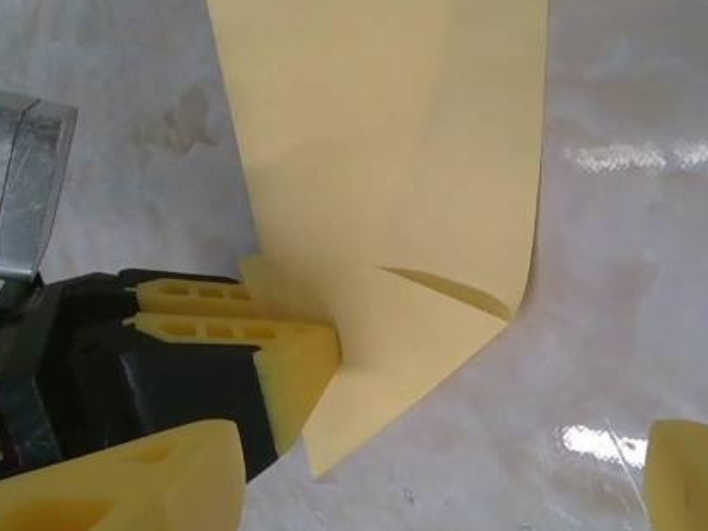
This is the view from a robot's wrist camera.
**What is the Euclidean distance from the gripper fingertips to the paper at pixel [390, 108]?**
12.4 cm.

